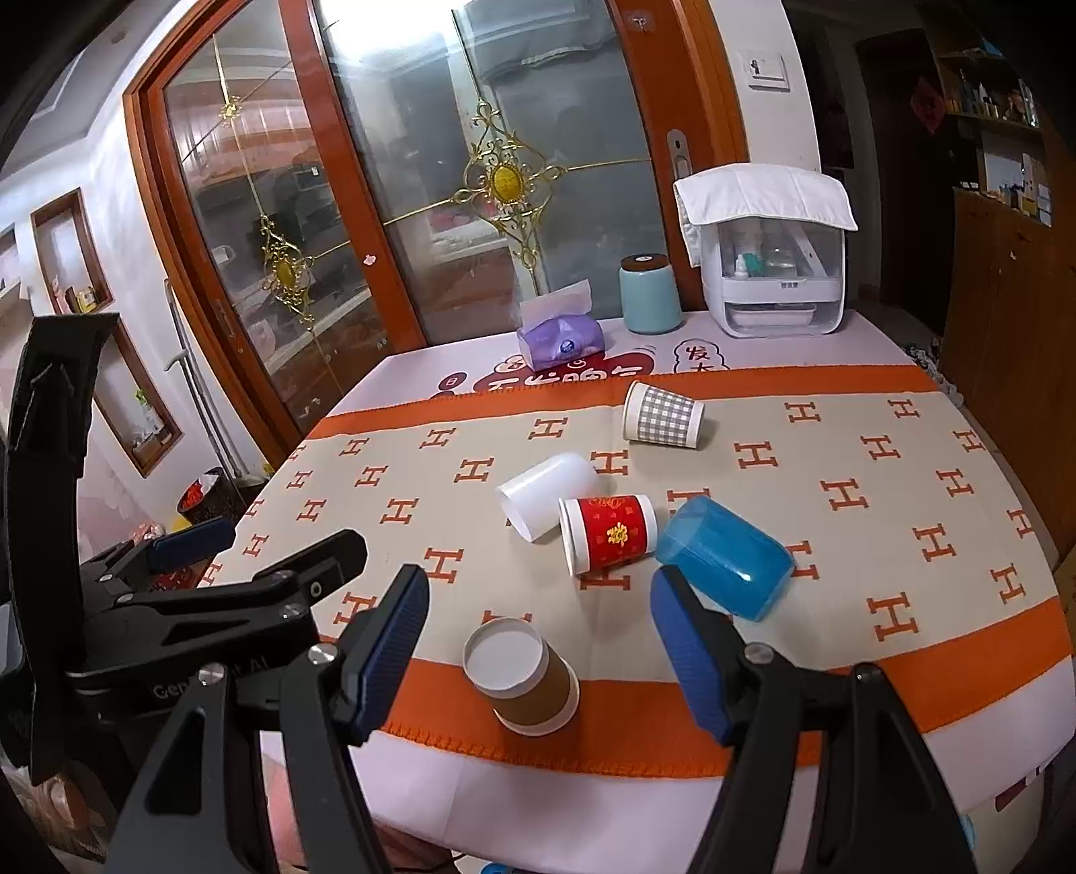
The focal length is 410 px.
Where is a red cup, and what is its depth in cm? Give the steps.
Location: (603, 532)
Edge pixels: (603, 497), (615, 564)
Span in pixels = sqrt((615 - 603)^2 + (564 - 497)^2) = 68 px
Physical span ≈ 5.8 cm
Depth = focal length * physical span / span in pixels = 410 * 5.8 / 68 = 35.0 cm
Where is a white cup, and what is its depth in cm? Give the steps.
Location: (532, 496)
Edge pixels: (507, 519), (591, 465)
Span in pixels = sqrt((591 - 507)^2 + (519 - 465)^2) = 100 px
Physical span ≈ 10.1 cm
Depth = focal length * physical span / span in pixels = 410 * 10.1 / 100 = 41.4 cm
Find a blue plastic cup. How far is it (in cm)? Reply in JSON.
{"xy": [734, 563], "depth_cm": 27.7}
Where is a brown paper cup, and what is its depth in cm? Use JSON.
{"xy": [532, 690], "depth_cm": 22.4}
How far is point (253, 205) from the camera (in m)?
0.768
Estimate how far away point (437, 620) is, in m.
0.360
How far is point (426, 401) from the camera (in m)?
0.708
